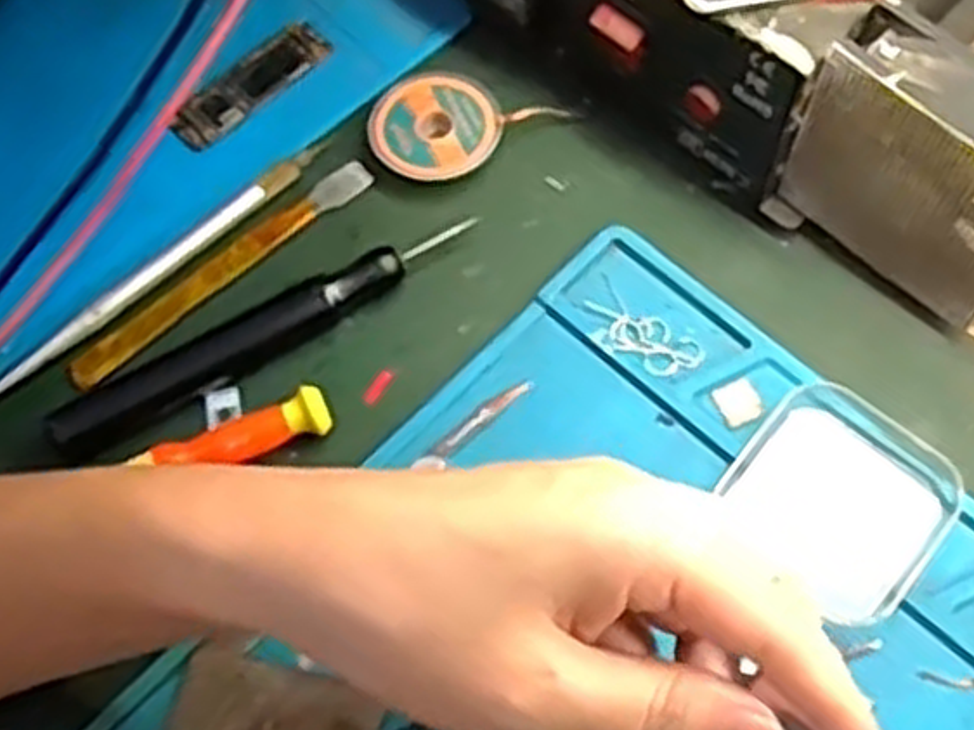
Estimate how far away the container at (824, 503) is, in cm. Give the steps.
Edges: (748, 440), (925, 568)
Actual size across the view ≈ 6.8 cm
Apparent size = √((925 - 748)² + (568 - 440)²) = 218 px
Focal length ≈ 1240 px
Distance = focal length · actual size / apparent size = 1240 · 6.8 / 218 = 38.7 cm
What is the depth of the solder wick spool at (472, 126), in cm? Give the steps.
Edges: (366, 139), (578, 115)
Actual size across the view ≈ 7.7 cm
Apparent size = √((578 - 366)² + (139 - 115)²) = 213 px
Distance = focal length · actual size / apparent size = 1240 · 7.7 / 213 = 44.8 cm
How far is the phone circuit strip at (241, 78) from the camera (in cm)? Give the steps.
Edges: (179, 139), (318, 31)
Actual size across the view ≈ 6.5 cm
Apparent size = √((318 - 179)² + (139 - 31)²) = 176 px
Distance = focal length · actual size / apparent size = 1240 · 6.5 / 176 = 45.8 cm
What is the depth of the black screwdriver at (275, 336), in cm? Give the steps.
Edges: (49, 447), (474, 217)
Actual size across the view ≈ 16.1 cm
Apparent size = √((474 - 49)² + (447 - 217)²) = 483 px
Distance = focal length · actual size / apparent size = 1240 · 16.1 / 483 = 41.3 cm
